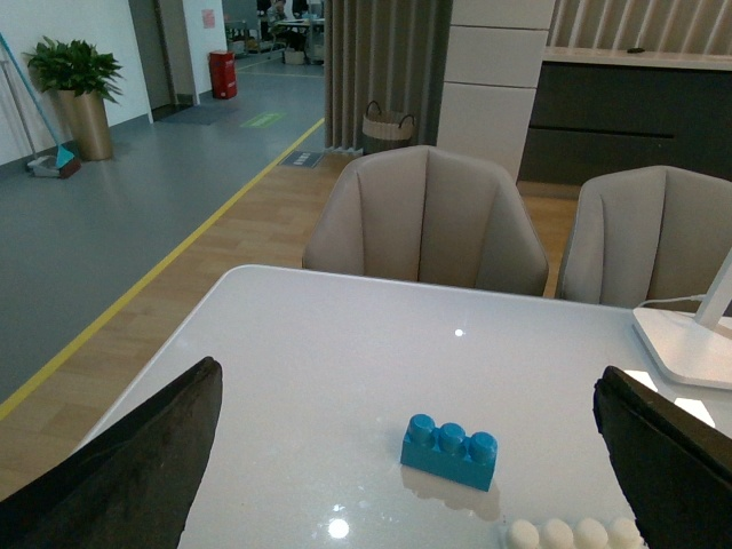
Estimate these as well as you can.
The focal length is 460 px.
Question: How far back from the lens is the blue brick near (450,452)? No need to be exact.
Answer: 449mm

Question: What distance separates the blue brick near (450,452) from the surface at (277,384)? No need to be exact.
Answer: 246mm

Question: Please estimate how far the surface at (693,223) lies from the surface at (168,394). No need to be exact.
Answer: 937mm

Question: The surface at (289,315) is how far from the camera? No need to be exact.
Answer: 733mm

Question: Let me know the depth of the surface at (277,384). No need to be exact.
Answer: 591mm

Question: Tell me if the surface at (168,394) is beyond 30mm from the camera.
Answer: yep

